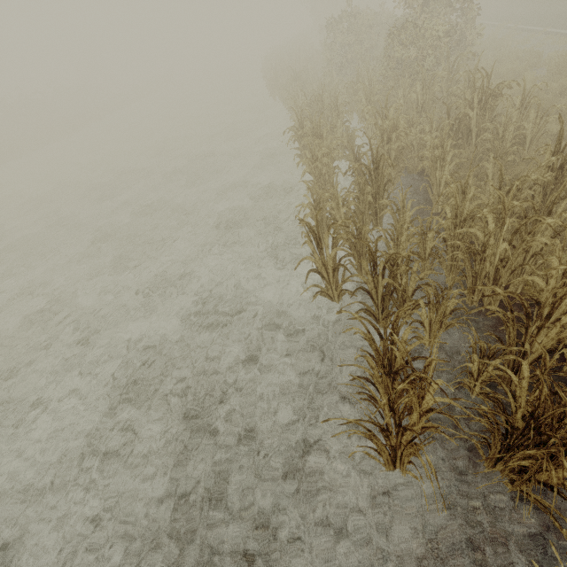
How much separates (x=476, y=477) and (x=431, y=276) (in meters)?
3.04

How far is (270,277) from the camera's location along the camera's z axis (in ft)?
20.6

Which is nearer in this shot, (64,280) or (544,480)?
(544,480)

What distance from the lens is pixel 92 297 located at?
754 cm

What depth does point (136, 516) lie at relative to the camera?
360cm

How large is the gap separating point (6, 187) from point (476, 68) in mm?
31210

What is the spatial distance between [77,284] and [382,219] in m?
8.51

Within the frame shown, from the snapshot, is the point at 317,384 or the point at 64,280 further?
the point at 64,280

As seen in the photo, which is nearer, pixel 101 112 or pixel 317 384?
pixel 317 384

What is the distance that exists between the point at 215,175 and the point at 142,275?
242 inches

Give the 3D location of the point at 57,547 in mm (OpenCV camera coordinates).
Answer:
(-2857, 3338, 3578)

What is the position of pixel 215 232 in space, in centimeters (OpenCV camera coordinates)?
(-201, -151, 841)

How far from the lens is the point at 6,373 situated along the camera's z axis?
6223mm

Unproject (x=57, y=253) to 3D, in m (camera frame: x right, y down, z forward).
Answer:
(-8.16, -1.07, 10.22)

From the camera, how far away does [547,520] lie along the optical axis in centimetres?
265

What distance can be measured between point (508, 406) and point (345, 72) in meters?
19.6

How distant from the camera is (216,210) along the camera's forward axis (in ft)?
31.2

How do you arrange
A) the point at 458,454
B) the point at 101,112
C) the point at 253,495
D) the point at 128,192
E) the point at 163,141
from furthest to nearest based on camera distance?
the point at 101,112 → the point at 163,141 → the point at 128,192 → the point at 253,495 → the point at 458,454

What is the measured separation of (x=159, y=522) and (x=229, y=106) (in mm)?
26728

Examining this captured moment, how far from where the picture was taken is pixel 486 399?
10.0ft

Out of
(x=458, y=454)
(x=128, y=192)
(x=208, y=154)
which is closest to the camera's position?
(x=458, y=454)

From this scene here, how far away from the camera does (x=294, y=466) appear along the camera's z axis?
354cm

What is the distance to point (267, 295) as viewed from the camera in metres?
5.90
